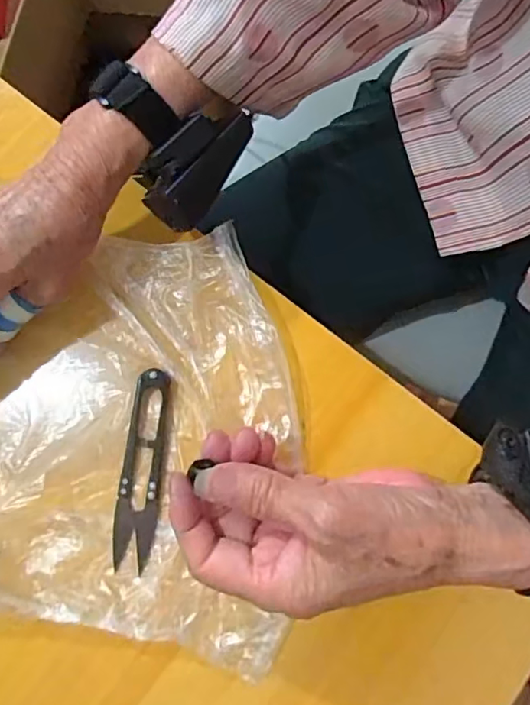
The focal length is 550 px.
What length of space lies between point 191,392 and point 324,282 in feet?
0.484

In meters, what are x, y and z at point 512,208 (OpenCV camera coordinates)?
(0.146, -0.086, 0.332)

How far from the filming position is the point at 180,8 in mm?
259

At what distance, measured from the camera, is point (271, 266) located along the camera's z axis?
15.62 inches

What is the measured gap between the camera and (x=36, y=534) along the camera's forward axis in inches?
11.84

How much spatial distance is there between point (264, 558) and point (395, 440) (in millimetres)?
102

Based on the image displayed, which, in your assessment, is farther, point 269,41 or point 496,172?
point 496,172

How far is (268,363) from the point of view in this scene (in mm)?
313

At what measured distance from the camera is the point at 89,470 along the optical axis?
30.6cm

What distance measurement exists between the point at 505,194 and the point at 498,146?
30 millimetres

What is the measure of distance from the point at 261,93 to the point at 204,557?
239 millimetres

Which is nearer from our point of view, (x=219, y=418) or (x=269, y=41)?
(x=269, y=41)

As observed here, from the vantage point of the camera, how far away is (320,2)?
0.847 ft

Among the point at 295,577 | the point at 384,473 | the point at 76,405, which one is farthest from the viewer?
the point at 76,405

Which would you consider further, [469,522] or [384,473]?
[384,473]

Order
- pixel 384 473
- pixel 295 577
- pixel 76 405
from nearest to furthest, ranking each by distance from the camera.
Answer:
pixel 295 577 → pixel 384 473 → pixel 76 405

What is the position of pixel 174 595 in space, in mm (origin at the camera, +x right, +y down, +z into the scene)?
(-47, 122, 297)

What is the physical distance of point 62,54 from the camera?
0.794 m

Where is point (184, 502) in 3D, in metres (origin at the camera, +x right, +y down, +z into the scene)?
(-0.038, 0.067, 0.262)

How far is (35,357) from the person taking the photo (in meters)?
0.316

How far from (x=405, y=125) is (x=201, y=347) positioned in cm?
20.3

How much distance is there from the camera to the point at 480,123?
0.320 meters

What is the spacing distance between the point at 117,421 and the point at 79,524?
5.6cm
